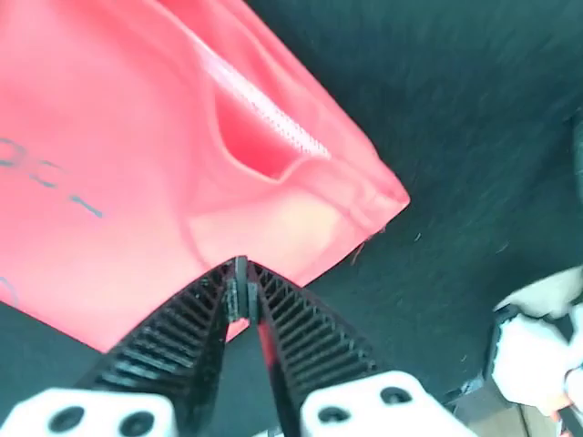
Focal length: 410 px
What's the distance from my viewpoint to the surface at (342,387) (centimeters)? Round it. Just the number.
8
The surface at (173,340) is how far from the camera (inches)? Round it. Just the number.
4
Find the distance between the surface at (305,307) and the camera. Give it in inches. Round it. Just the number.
4
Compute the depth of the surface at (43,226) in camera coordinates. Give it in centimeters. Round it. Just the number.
21
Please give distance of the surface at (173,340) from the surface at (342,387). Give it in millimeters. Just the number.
38
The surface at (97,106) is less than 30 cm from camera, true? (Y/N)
Y.
